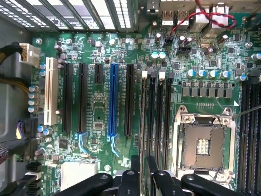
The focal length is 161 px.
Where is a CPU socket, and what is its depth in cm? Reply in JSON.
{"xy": [202, 143], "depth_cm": 20.3}
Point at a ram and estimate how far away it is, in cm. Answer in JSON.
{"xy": [142, 123], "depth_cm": 20.8}
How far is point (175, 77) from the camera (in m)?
0.206
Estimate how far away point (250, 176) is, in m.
0.198
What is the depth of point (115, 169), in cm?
21.3
